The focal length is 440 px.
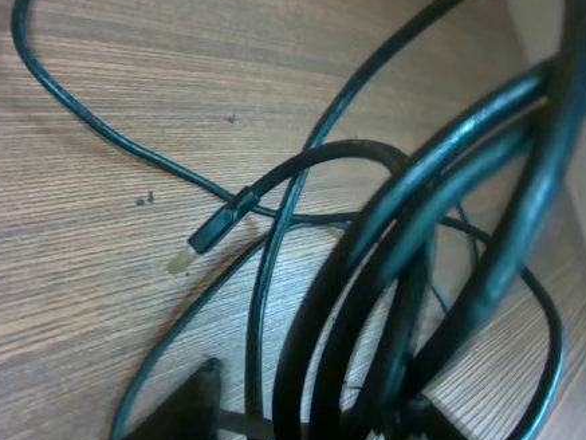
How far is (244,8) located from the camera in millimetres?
330

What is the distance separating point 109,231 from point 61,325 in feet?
0.166

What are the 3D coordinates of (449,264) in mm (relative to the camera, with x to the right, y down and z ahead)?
(158, 45, 433)

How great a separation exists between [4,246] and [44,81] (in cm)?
8.5

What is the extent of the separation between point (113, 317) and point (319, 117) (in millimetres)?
222

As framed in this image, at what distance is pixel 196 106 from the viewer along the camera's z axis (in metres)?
0.280

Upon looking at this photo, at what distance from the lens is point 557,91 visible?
0.076 metres

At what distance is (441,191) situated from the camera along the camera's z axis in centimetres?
8.2

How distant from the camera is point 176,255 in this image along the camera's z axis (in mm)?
246

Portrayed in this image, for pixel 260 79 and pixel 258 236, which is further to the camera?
pixel 260 79

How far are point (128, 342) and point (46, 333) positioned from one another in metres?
0.037

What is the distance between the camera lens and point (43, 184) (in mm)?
211

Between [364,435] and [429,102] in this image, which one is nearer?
[364,435]

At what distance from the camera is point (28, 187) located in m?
0.207

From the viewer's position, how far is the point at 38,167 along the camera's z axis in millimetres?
211

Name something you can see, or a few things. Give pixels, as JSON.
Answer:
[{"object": "small plug", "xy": [205, 238]}]

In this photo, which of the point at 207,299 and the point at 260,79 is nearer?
the point at 207,299

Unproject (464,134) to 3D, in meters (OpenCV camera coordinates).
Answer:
(0.033, -0.016, 0.083)
